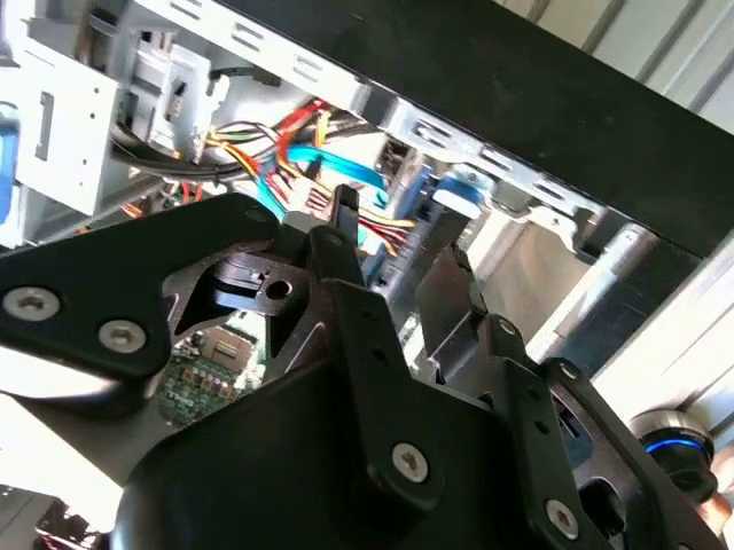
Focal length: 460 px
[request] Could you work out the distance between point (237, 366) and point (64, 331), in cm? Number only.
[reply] 36.0
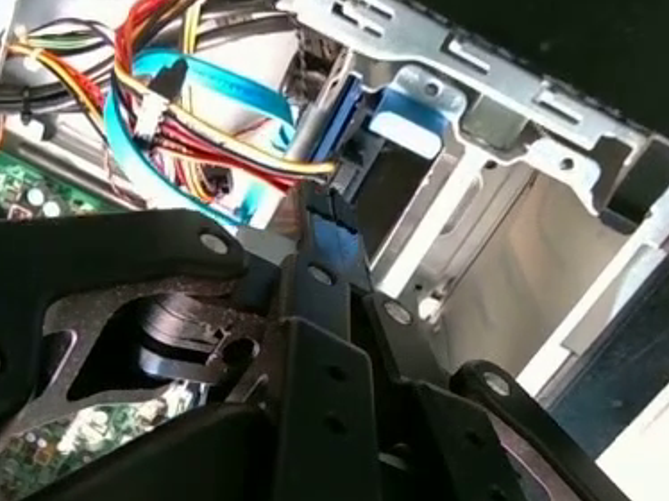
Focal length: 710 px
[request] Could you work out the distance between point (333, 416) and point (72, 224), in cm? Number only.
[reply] 4.6
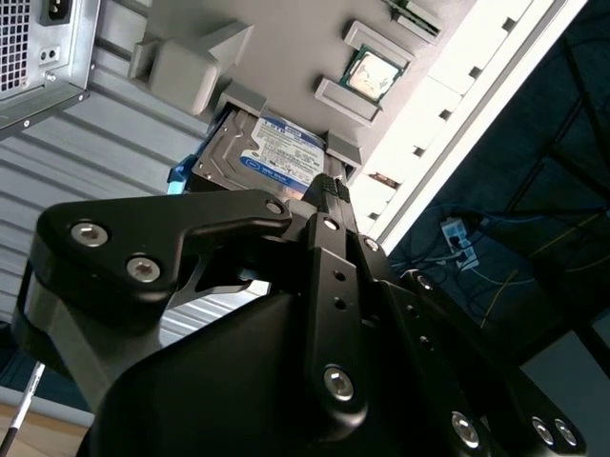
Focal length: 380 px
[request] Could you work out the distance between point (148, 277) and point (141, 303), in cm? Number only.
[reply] 0.5
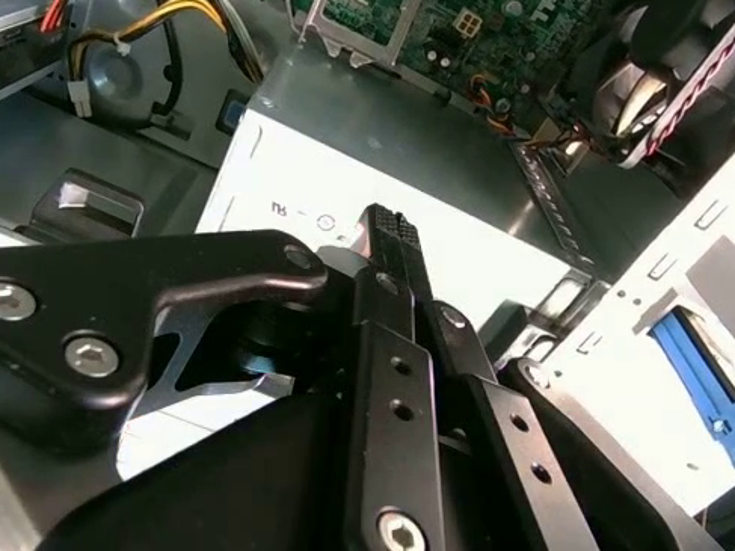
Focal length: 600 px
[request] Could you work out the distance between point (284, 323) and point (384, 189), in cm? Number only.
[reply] 10.4
